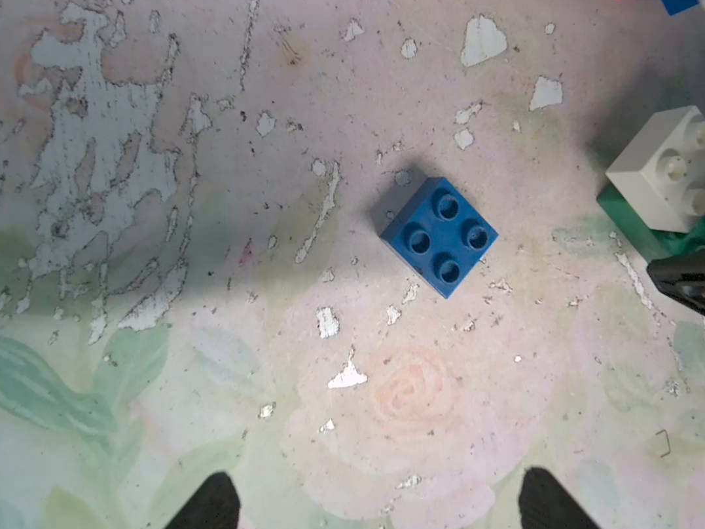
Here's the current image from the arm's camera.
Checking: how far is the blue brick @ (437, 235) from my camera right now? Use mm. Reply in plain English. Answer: Estimated at 165 millimetres.
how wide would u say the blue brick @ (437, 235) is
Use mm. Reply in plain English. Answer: Close to 34 millimetres.
